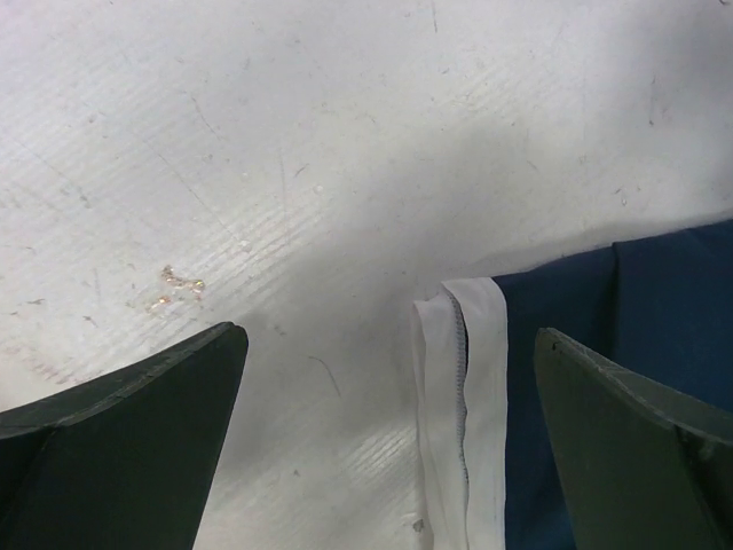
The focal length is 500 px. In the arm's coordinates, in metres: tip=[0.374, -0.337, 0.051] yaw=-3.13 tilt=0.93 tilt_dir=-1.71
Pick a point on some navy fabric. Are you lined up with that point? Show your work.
Navy fabric: at (704, 304)
Going straight down, the gripper lands at: (370, 328)
Error right in the image: about 0.137 m
Error up in the image: about 0.010 m
Image right, in the arm's axes = (cos(yaw), sin(yaw)) = (cos(-3.13), sin(-3.13)) = (-1.000, -0.012)
Image up, in the arm's axes = (-sin(yaw), cos(yaw)) = (0.012, -1.000)
Move = error right * image right + error up * image up = 0.137 * (-1.000, -0.012) + 0.010 * (0.012, -1.000) = (-0.137, -0.012) m
Target = tip + move = (0.374, -0.337) + (-0.137, -0.012) = (0.237, -0.349) m
Distance to move = sqrt((-0.137)^2 + (-0.012)^2) = 0.138 m
Lined up (within 0.02 m)? 0.138 >= 0.02, so no
